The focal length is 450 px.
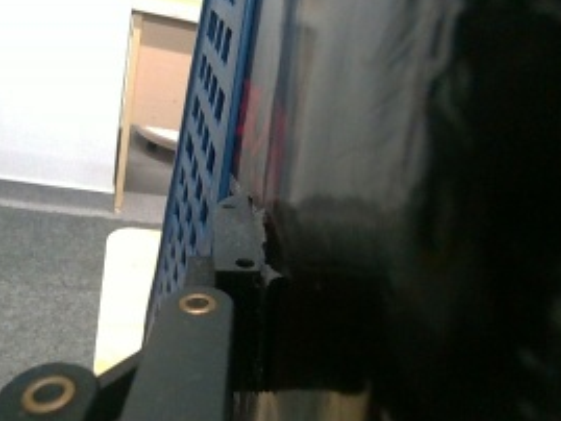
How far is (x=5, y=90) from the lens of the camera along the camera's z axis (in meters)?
1.287

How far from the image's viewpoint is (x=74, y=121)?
1.398m

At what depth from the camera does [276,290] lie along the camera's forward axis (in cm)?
8.8

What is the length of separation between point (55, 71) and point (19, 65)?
10.2 centimetres

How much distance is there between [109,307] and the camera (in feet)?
1.149

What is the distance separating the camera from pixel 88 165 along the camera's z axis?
1492mm

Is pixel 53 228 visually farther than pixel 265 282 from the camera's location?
Yes

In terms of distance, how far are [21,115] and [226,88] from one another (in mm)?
1457

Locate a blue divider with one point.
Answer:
(207, 144)

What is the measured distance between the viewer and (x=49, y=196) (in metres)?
1.495

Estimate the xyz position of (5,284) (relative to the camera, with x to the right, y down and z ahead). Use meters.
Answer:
(-0.742, 0.201, 1.134)

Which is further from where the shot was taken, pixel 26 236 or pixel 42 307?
pixel 26 236

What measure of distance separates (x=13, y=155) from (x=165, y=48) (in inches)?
24.23

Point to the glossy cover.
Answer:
[332, 113]

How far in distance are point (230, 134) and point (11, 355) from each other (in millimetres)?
1072

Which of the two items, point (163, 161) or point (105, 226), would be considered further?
point (163, 161)

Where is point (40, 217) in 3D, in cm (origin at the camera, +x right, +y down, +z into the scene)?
(-80.6, 2.5, 143.0)

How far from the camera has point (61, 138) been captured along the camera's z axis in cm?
141.5

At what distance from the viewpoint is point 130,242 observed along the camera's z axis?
0.430 metres
